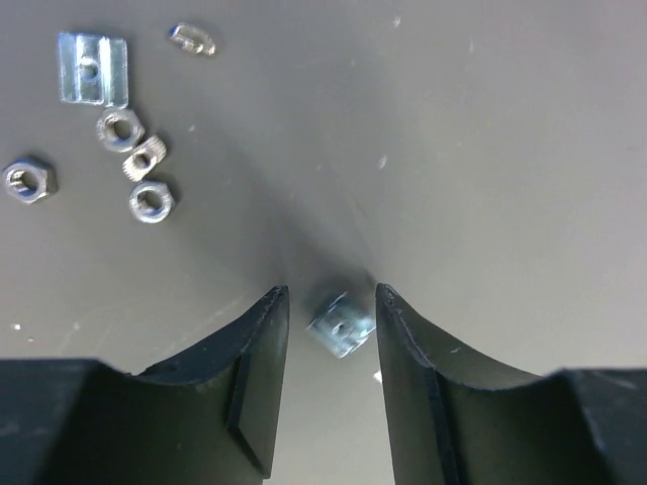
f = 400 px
Prompt: Camera stays still; the small square nut at 149,154 moves. Right or left to be horizontally centred? Answer in JSON.
Response: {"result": "right"}

Prompt: Is the hex nut at 149,211 inside the sphere of radius 100mm centered on the gripper fingertips? Answer in JSON.
Response: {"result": true}

